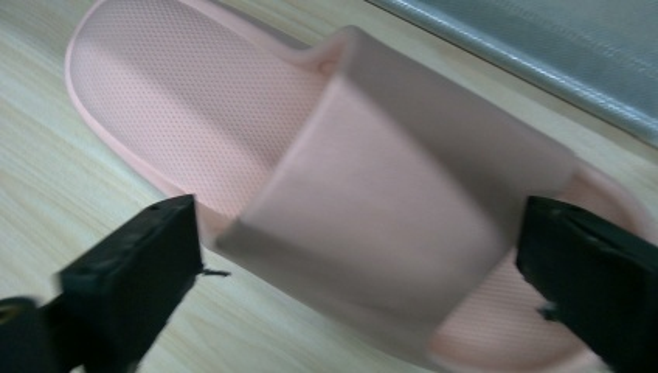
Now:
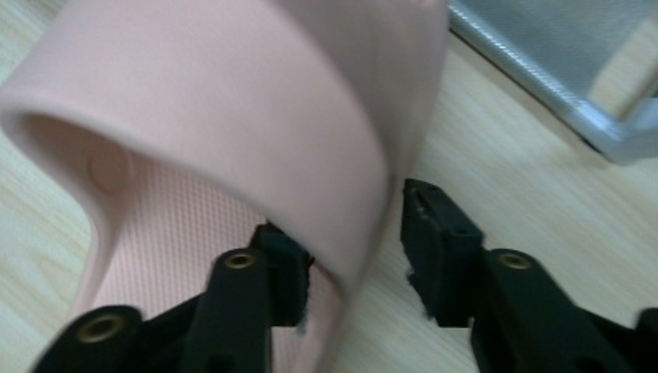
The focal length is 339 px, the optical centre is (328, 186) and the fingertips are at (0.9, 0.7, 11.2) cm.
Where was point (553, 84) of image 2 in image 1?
[632, 113]
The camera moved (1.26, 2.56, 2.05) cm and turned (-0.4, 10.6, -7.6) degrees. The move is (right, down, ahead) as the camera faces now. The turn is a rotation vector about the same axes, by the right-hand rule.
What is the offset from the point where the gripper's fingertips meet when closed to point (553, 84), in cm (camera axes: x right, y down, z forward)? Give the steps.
In image 1: (632, 113)
Lens distortion: small
Corrected for the turn = (632, 113) rotated by (0.4, -10.6, 7.6) degrees = (540, 152)
Parallax in y = 152 - 84 = 68 px
Pixels from centre = 152 - 186 = -34 px
Depth = (focal length * move down - pixels from centre * move ahead) / parallax = (339 * 2.56 - (-34) * 2.05) / 68 = (867.84 - (-69.7)) / 68 = 937.54 / 68 = 13.8 cm
Right of the camera = (x - centre x) * depth / focal length = (553 - 328) * 13.8 / 339 = 9.2 cm
Down from the camera = (y - centre y) * depth / focal length = (84 - 186) * 13.8 / 339 = -4.2 cm
From the fingertips = (right, down, depth) - fingertips = (9.2, -4.2, 13.8) - (0.9, 0.7, 11.2) = (8.3, -4.9, 2.6) cm
Is that point where the fingertips would close? no
